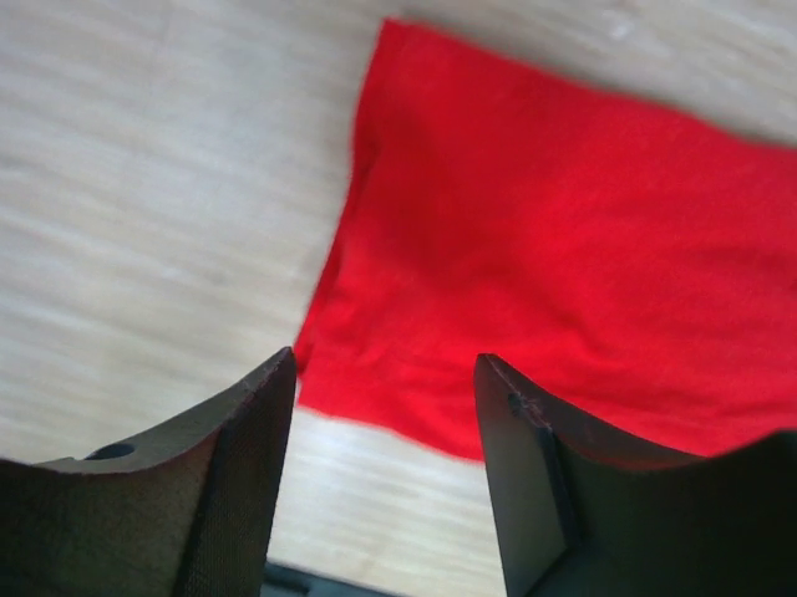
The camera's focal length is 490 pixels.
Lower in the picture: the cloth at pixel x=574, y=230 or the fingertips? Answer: the fingertips
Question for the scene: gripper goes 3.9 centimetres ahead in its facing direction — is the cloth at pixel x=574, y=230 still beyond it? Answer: yes
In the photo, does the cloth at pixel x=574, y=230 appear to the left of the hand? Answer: no
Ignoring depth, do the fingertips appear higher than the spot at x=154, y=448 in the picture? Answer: yes
